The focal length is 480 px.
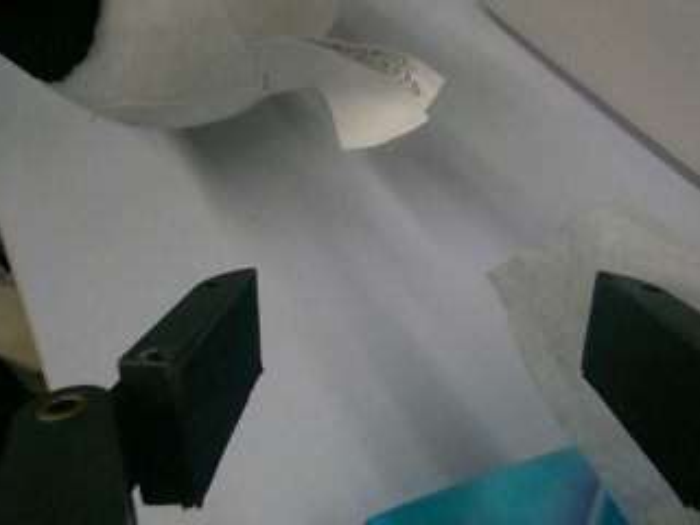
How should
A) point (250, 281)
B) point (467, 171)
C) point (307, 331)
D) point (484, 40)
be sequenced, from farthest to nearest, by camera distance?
1. point (484, 40)
2. point (467, 171)
3. point (307, 331)
4. point (250, 281)

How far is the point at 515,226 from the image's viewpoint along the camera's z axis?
0.21 meters

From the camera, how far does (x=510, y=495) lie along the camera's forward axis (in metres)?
0.12

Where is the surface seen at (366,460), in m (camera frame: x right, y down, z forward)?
(0.006, 0.076, 0.180)

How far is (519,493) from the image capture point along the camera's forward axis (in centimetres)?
11.4

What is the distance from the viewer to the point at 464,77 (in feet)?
0.86

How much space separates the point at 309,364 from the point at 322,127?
13.5 cm

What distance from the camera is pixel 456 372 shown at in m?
0.19

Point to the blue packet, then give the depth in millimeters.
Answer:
(504, 497), 115 millimeters

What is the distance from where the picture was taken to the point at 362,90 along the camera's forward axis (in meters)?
0.18

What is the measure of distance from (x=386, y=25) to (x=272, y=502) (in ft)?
0.89

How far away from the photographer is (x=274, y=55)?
17.8cm

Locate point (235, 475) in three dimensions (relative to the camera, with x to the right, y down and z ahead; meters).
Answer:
(-0.045, 0.084, 0.189)

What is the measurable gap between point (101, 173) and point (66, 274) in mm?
68

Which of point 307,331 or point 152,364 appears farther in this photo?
point 307,331

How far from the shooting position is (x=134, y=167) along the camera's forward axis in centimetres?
28.8

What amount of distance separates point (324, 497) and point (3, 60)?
1.345ft

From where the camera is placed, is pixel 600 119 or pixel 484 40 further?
pixel 484 40
